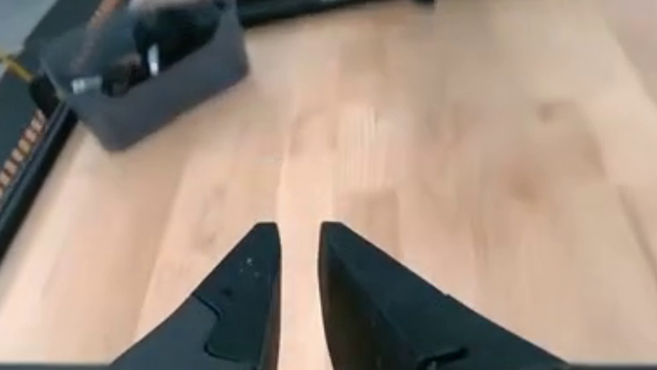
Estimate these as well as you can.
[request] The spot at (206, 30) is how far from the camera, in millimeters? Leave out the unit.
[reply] 594
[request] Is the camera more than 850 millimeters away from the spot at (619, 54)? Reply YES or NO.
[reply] NO
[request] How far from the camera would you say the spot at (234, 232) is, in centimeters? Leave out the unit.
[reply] 44.3
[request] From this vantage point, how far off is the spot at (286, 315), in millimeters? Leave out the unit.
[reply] 382
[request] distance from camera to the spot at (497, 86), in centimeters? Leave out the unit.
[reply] 49.5
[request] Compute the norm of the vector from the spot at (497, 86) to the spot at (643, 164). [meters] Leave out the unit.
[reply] 0.130
